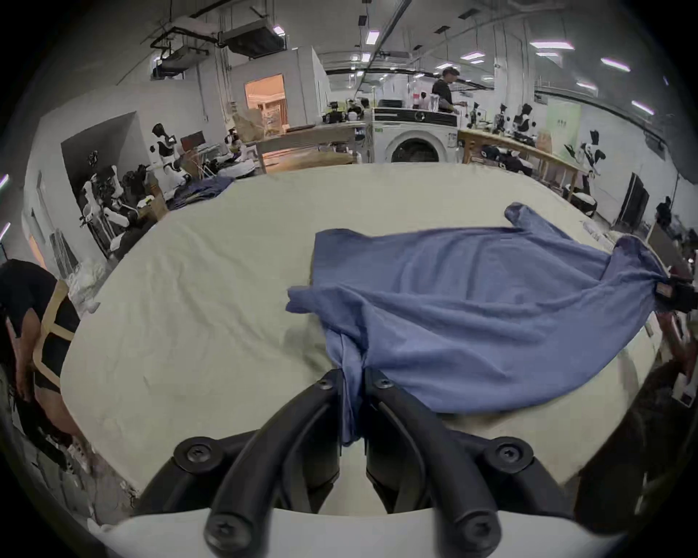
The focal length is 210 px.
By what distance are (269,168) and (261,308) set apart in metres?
1.783

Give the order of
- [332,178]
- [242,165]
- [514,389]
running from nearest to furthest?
[514,389], [332,178], [242,165]

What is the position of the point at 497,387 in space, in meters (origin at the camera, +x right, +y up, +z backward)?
(0.136, -0.099, -0.141)

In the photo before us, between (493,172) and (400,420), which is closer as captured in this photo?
(400,420)

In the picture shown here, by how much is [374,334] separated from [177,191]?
3736mm

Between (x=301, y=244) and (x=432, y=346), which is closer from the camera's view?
(x=432, y=346)

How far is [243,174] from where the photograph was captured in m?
2.973

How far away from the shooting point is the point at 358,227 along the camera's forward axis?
16.60 inches

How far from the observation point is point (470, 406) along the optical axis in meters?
0.137

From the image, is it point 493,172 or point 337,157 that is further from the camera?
point 337,157

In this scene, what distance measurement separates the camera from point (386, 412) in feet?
0.272

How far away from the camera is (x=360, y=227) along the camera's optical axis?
16.59 inches

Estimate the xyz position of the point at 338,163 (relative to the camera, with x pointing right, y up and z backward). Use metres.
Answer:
(-0.085, 0.890, -1.429)

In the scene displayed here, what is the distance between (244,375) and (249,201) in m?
0.579

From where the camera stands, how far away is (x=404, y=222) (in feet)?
1.415

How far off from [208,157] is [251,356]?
14.988 feet

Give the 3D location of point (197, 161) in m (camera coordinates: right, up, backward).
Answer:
(-3.012, 2.344, -2.948)

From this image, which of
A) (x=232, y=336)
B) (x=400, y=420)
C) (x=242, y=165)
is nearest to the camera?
(x=400, y=420)

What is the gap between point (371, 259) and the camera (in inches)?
12.13

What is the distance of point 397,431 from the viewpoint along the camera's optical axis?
7.7 cm

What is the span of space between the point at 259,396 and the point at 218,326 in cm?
12.9

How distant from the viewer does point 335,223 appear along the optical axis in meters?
0.440

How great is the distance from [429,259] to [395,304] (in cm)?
12.6
